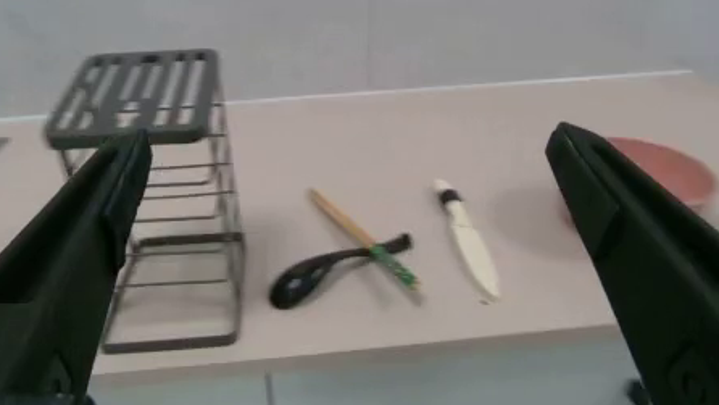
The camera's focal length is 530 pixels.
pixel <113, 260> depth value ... 10.3 cm
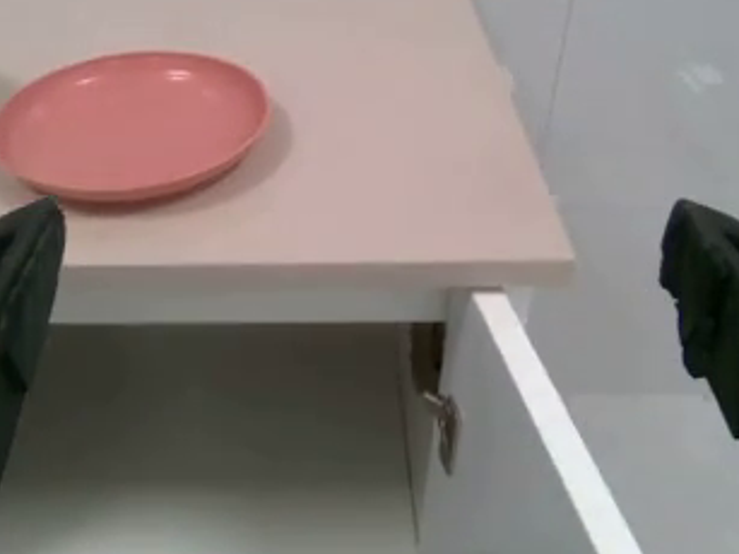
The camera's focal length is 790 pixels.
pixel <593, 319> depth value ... 132.1 cm
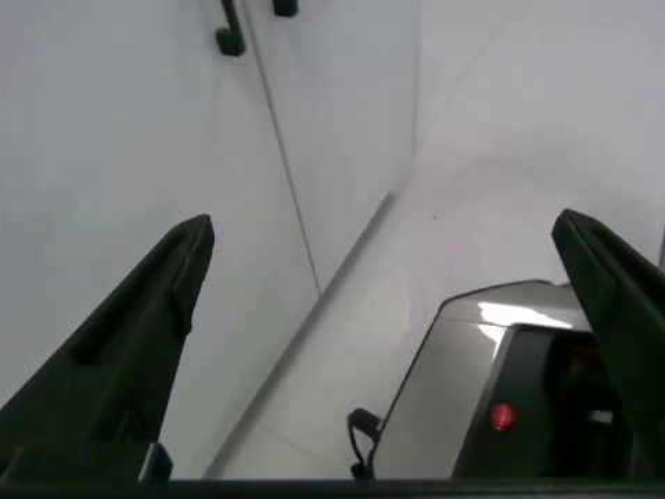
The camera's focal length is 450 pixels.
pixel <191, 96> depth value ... 40.0 cm
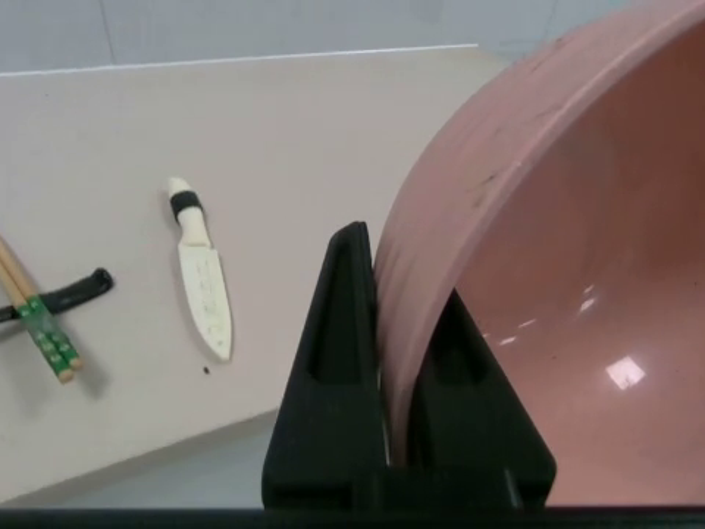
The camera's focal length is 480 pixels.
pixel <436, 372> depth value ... 8.2 cm
